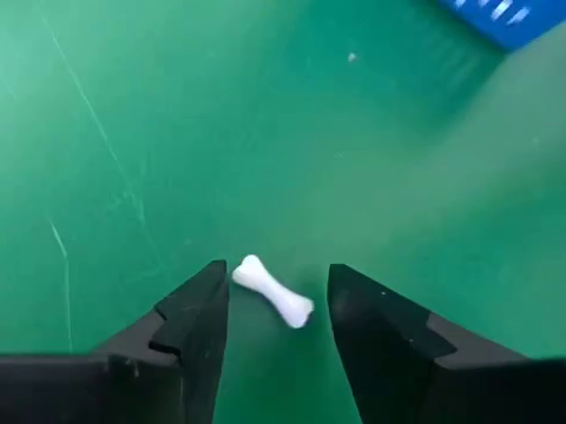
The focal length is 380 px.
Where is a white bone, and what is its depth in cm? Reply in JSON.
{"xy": [251, 276], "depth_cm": 11.9}
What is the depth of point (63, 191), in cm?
12.1
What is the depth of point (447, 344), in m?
0.062
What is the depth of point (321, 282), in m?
0.123
